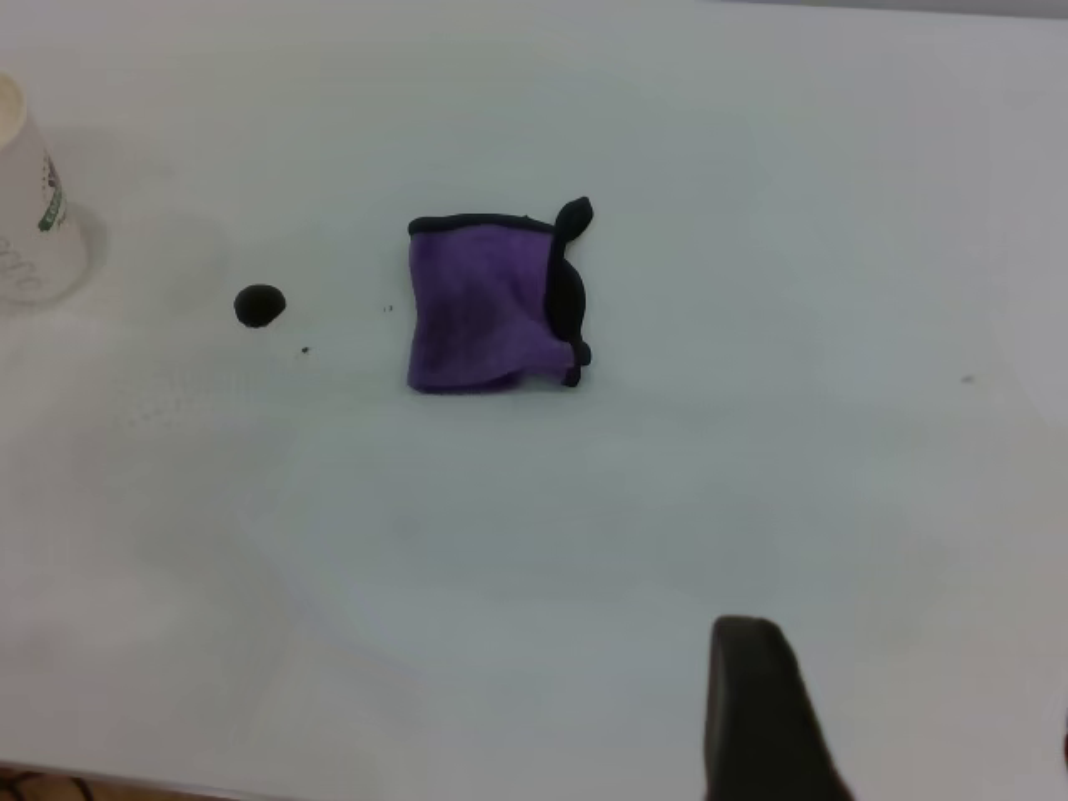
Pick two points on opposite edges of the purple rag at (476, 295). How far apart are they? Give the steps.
Actual span ≈ 9.8 cm
Edge pixels: (414, 295), (584, 295)
Span in the image = 584 - 414 = 170 px
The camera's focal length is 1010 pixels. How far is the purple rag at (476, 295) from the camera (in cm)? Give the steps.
Distance from the camera = focal length * actual span / span in the image = 1010 * 9.8 / 170 = 58.2 cm
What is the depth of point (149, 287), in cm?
61.3
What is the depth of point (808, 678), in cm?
47.0
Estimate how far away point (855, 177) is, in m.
0.626
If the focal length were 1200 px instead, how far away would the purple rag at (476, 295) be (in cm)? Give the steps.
Distance from the camera = focal length * actual span / span in the image = 1200 * 9.8 / 170 = 69.2 cm
